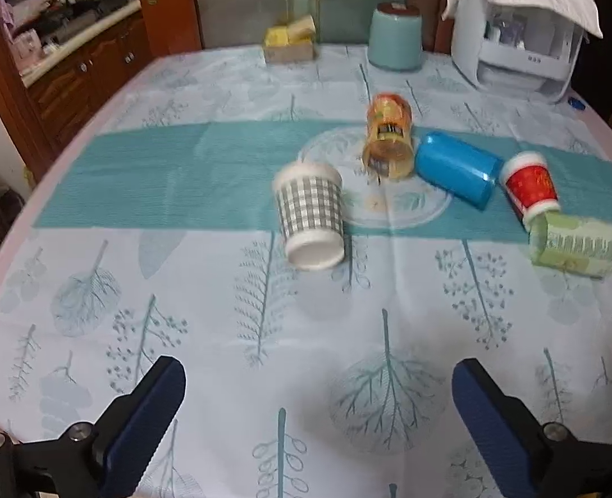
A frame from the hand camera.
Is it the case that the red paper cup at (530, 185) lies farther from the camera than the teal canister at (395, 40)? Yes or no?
no
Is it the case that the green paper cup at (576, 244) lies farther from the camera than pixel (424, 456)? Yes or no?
yes
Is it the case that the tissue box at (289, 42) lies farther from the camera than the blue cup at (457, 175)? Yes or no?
yes
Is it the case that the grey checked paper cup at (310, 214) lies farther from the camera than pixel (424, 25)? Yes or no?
no
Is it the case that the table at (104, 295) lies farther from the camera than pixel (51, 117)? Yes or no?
no
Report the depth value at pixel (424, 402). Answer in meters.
0.26 m
